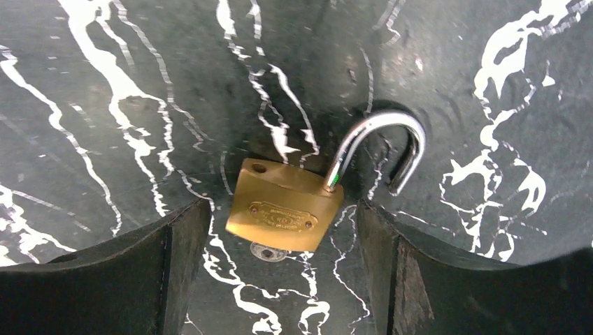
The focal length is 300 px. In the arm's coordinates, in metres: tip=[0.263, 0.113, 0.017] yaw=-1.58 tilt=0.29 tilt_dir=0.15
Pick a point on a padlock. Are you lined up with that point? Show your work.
Padlock: pixel (287, 200)
Where the gripper would land: (281, 206)
Offset right in the image ≈ 0.003 m
Offset up in the image ≈ 0.009 m
Image right, in the arm's axes = (cos(yaw), sin(yaw)) = (cos(-1.58), sin(-1.58)) = (-0.009, -1.000)
Image up, in the arm's axes = (-sin(yaw), cos(yaw)) = (1.000, -0.009)
Move = offset right · image right + offset up · image up = 0.003 · (-0.009, -1.000) + 0.009 · (1.000, -0.009) = (0.009, -0.003) m
Goal = tip + move = (0.263, 0.113) + (0.009, -0.003) = (0.272, 0.110) m
Length of the move = √(0.009² + (-0.003)²) = 0.009 m
Lined up (within 0.02 m)? 0.009 < 0.02, so yes
